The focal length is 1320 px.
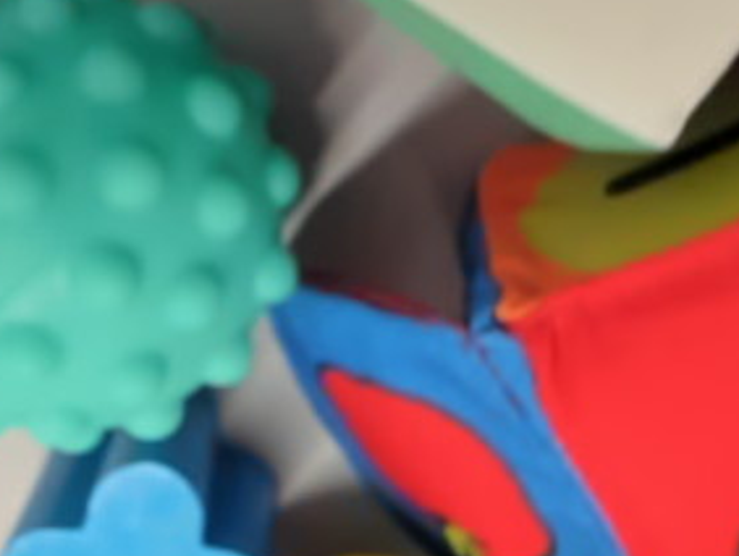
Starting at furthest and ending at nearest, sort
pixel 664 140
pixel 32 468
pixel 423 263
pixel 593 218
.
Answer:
pixel 32 468 > pixel 423 263 > pixel 593 218 > pixel 664 140

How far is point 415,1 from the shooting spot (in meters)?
0.142

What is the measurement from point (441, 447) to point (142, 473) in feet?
0.150

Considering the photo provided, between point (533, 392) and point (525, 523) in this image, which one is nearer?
point (533, 392)

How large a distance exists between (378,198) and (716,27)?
0.091 m

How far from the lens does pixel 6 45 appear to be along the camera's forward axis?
0.171 meters

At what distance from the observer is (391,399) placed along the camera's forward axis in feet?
0.630

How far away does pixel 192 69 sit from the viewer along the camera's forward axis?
0.179m

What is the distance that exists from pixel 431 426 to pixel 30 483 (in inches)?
3.53

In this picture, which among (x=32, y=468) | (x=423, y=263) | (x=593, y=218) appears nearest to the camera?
(x=593, y=218)

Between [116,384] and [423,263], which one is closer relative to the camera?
[116,384]

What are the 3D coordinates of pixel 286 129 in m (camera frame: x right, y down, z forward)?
(-0.014, -0.025, 0.224)

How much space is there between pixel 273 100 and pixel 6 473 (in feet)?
0.278

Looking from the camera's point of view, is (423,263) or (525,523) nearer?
(525,523)

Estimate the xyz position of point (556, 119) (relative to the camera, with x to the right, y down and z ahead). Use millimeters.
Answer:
(21, -18, 153)

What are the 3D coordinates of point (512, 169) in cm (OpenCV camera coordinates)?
(2.2, -1.7, 20.9)

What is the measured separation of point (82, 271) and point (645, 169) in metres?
0.077

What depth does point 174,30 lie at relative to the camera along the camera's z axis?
0.180 m

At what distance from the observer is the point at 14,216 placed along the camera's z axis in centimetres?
16.2

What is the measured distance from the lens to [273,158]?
18.7 centimetres

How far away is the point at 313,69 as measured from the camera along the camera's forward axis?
0.728 ft

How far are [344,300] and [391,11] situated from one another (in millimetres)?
53

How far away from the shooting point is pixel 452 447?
19.0 centimetres
